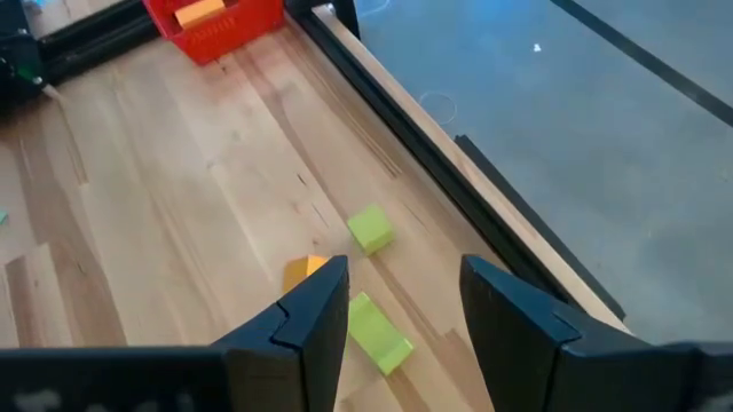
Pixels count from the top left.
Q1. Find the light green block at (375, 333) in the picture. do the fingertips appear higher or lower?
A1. In the picture, the fingertips appear higher than the light green block at (375, 333).

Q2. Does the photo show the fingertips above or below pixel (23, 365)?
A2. The fingertips appear above pixel (23, 365) in the photo.

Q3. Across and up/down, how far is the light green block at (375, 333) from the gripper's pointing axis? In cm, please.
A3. It's 0.9 centimetres to the left and 15.0 centimetres down.

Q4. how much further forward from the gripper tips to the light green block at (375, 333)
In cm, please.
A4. Estimated 15.4 centimetres.

